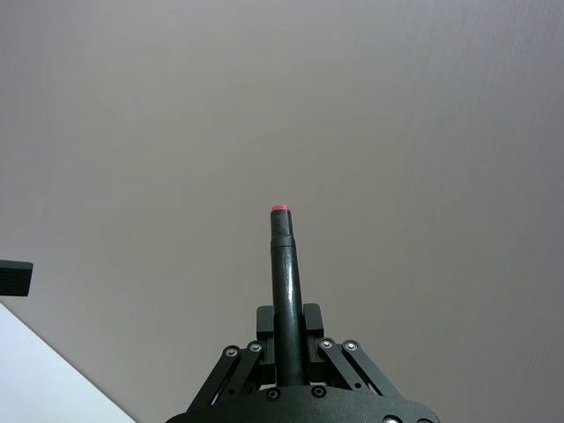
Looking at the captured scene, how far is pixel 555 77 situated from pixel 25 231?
0.633 m

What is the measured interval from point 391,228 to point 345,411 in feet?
0.632

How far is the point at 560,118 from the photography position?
23.0cm

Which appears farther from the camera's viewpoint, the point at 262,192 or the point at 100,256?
the point at 100,256

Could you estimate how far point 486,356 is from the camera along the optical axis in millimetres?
232

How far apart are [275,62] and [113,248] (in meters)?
0.286

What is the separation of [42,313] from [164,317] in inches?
8.53

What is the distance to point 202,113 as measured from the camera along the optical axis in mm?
380

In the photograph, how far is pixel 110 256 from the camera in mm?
419

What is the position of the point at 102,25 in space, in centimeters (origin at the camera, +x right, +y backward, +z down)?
(-24.5, -47.5, -25.7)

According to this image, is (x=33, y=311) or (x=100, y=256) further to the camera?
(x=33, y=311)

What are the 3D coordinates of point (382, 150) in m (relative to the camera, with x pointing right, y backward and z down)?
(0.084, -0.284, -0.050)

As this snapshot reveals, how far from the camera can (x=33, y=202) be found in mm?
504

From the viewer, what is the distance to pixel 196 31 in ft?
1.292

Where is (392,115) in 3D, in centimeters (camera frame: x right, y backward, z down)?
(9.2, -28.3, -7.9)

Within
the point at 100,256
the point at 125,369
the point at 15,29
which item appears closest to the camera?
the point at 125,369

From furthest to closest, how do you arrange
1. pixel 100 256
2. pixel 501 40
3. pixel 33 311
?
1. pixel 33 311
2. pixel 100 256
3. pixel 501 40

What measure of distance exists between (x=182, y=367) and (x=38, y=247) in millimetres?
297

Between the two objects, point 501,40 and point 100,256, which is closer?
point 501,40

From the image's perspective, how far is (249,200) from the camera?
339mm

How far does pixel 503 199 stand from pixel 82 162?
0.478 metres

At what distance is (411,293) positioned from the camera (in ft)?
0.852

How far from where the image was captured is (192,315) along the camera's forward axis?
35.3 cm
